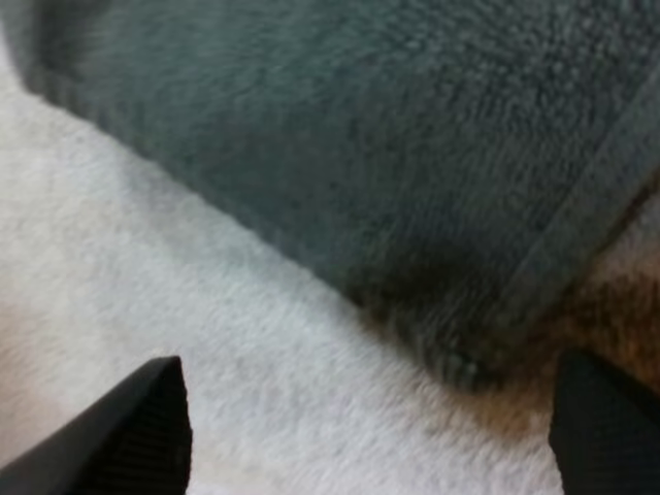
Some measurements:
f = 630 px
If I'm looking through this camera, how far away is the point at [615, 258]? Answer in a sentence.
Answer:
It's 13.1 centimeters away.
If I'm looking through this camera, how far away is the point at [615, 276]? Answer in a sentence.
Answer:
It's 13.1 centimeters away.
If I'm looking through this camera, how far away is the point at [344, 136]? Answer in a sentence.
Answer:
It's 16.7 centimeters away.
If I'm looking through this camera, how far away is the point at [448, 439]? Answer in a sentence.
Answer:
It's 16.1 centimeters away.
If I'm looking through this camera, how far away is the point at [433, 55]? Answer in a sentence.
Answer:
It's 14.9 centimeters away.
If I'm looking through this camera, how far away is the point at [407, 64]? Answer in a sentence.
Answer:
It's 15.3 centimeters away.
